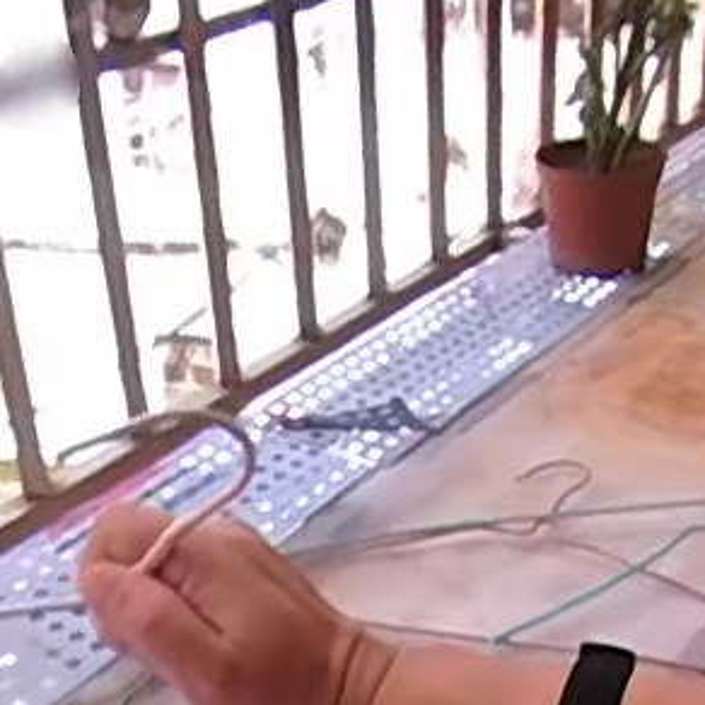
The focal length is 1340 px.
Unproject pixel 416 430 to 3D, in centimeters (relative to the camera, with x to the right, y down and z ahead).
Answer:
(5.3, 6.5, 110.0)

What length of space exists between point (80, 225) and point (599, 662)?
0.564 m

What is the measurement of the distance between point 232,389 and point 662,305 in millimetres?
461

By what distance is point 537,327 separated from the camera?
4.383 feet

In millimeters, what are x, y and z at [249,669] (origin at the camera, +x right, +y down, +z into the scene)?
(-37, 114, 476)

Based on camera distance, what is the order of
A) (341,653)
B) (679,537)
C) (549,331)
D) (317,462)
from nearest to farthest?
(341,653) < (679,537) < (317,462) < (549,331)

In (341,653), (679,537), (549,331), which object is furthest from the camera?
(549,331)

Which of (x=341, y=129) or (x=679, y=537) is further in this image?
(x=341, y=129)

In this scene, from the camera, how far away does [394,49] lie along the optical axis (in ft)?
4.322

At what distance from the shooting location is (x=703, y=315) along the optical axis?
1349 millimetres

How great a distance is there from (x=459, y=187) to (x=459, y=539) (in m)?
0.740

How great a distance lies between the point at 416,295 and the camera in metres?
1.453

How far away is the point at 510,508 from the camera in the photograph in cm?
97.6

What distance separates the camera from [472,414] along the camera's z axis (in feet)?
3.726

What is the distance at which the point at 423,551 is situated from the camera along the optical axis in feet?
3.072

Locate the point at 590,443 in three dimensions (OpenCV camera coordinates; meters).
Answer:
(0.191, 0.073, 1.074)

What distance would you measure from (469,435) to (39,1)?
463mm

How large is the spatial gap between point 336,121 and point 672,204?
65.9 cm

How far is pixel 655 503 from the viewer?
954 mm

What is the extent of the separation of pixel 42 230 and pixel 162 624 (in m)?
0.535

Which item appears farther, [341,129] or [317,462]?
[341,129]

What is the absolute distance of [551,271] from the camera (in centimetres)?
144.5
